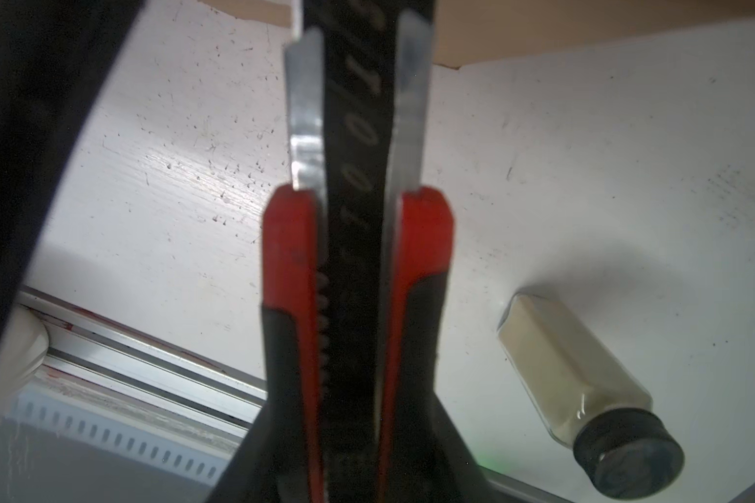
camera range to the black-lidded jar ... 171 mm
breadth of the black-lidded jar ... 54 mm
